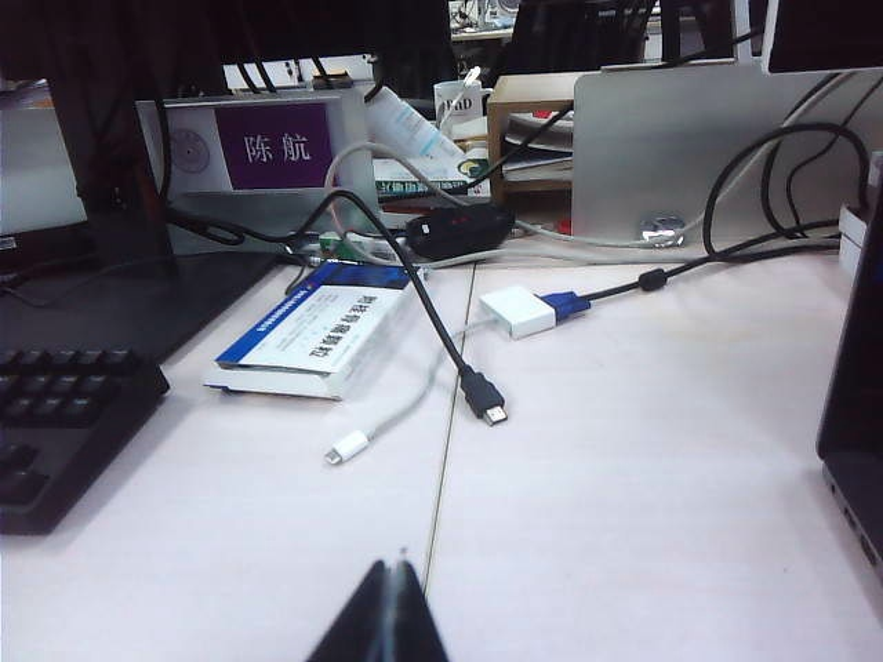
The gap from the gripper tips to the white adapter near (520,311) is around 40.1 cm.
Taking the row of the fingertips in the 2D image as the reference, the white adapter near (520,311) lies above it.
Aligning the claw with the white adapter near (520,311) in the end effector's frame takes 5.8 cm right and 14.2 cm down.
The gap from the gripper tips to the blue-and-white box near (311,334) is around 37.5 cm.
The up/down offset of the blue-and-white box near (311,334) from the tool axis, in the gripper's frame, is 14.3 cm down.
